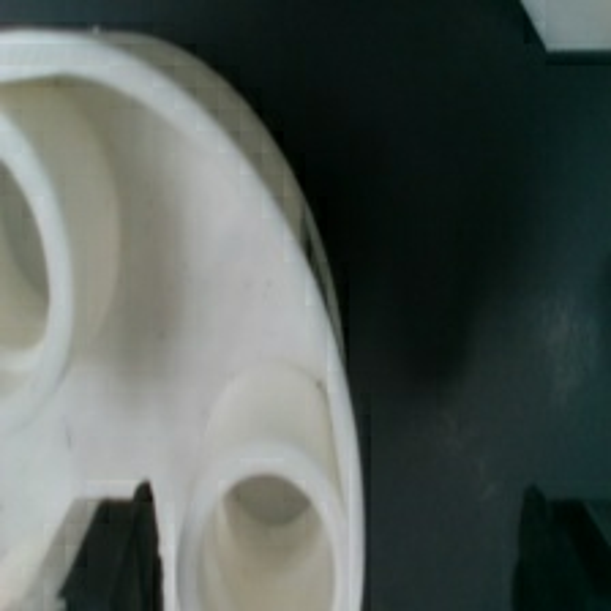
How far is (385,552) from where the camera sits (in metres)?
0.11

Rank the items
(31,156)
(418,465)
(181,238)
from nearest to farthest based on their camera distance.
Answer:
1. (31,156)
2. (181,238)
3. (418,465)

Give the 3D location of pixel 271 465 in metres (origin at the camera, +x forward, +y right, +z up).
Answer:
(0.074, -0.007, -0.016)

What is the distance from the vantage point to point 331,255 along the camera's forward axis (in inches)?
3.96

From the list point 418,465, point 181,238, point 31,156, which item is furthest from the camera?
point 418,465

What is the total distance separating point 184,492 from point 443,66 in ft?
0.26

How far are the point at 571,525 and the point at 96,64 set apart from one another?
85 millimetres

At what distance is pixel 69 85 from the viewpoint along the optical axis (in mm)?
76

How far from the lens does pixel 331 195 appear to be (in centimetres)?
9.8

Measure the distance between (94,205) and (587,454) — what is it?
0.12m

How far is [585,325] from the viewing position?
0.10 meters

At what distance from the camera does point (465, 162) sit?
0.10m

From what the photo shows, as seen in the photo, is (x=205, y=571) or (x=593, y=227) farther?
(x=593, y=227)

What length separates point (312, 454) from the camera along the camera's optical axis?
76mm

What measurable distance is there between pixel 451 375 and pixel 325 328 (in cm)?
5.0

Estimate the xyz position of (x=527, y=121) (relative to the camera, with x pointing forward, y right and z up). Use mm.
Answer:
(97, 49, 23)

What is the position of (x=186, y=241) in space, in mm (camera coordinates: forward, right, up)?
(87, -25, 7)

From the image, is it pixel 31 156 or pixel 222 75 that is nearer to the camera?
pixel 31 156

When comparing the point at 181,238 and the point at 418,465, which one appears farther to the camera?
the point at 418,465

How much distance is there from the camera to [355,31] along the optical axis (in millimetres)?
92

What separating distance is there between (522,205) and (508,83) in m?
0.02

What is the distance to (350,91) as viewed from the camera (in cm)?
9.4
